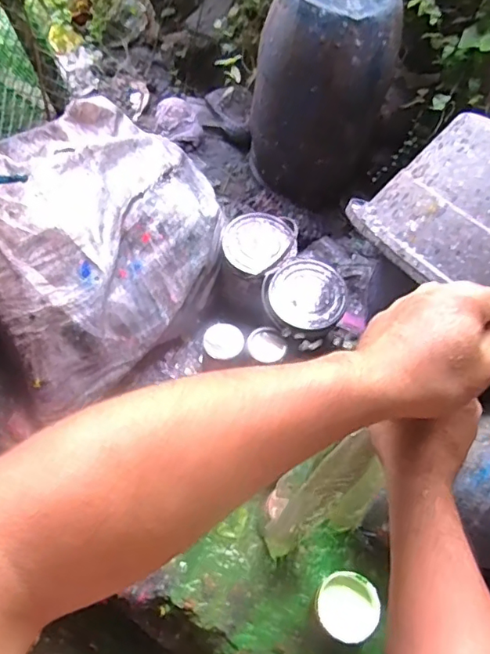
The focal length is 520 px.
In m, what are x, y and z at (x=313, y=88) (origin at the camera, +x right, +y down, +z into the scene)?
(0.158, -0.549, 1.227)

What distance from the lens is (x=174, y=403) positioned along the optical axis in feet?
0.842

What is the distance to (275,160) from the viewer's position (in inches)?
56.47

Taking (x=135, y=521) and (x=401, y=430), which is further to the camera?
(x=401, y=430)

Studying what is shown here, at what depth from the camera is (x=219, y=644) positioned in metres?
1.049

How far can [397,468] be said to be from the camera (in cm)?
40.0

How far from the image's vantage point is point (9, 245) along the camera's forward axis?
110.7 centimetres

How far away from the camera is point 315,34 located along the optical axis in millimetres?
1140

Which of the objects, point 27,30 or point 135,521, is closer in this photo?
point 135,521

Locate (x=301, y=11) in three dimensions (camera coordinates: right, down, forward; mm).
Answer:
(120, -664, 1130)

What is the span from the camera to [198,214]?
118.3 cm

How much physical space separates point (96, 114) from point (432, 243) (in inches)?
35.23

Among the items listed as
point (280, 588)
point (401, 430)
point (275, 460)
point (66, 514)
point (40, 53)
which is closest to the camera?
point (66, 514)

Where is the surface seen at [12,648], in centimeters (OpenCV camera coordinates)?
(-9.4, 13.0, 20.5)

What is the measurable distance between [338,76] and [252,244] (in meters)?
0.419

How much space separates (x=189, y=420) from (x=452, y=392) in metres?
0.181

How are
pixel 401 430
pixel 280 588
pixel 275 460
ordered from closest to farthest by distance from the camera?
1. pixel 275 460
2. pixel 401 430
3. pixel 280 588

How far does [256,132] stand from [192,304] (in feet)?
1.714

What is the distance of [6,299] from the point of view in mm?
1105

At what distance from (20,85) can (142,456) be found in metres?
1.517

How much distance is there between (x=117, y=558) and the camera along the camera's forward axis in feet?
0.763

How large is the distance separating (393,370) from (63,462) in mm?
204

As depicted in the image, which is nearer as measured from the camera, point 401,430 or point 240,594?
point 401,430
